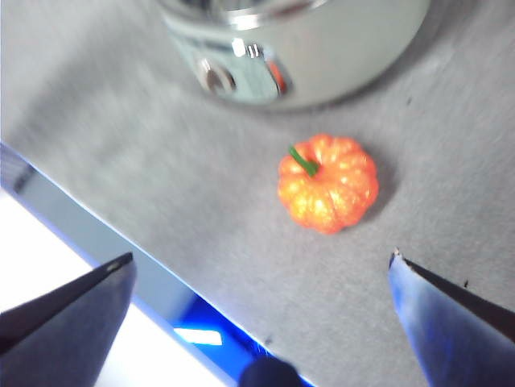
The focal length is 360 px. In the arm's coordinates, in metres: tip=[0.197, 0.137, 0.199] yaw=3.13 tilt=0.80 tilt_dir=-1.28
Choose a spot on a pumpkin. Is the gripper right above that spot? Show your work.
Pumpkin: at (329, 182)
Spot straight below the gripper: (327, 306)
Error right in the image ≈ 0.012 m
Error up in the image ≈ 0.092 m
Image right, in the arm's axes = (cos(yaw), sin(yaw)) = (cos(3.13), sin(3.13)) = (-1.000, 0.012)
Image up, in the arm's axes = (-sin(yaw), cos(yaw)) = (-0.012, -1.000)
Move = error right * image right + error up * image up = 0.012 * (-1.000, 0.012) + 0.092 * (-0.012, -1.000) = (-0.013, -0.092) m
Goal = tip + move = (0.197, 0.137) + (-0.013, -0.092) = (0.184, 0.045) m
Distance to move = sqrt((-0.013)^2 + (-0.092)^2) = 0.093 m
Lined up (within 0.02 m)? 0.093 >= 0.02, so no
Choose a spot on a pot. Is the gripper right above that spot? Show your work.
Pot: at (306, 44)
Spot straight below the gripper: (327, 306)
Error right in the image ≈ 0.007 m, after correcting for the viewing angle (in raw pixels, the point is left of the landing spot)
Error up in the image ≈ 0.173 m
Image right, in the arm's axes = (cos(yaw), sin(yaw)) = (cos(3.13), sin(3.13)) = (-1.000, 0.012)
Image up, in the arm's axes = (-sin(yaw), cos(yaw)) = (-0.012, -1.000)
Move = error right * image right + error up * image up = 0.007 * (-1.000, 0.012) + 0.173 * (-0.012, -1.000) = (-0.009, -0.173) m
Goal = tip + move = (0.197, 0.137) + (-0.009, -0.173) = (0.188, -0.036) m
Distance to move = sqrt((-0.009)^2 + (-0.173)^2) = 0.173 m
Lined up (within 0.02 m)? 0.173 >= 0.02, so no
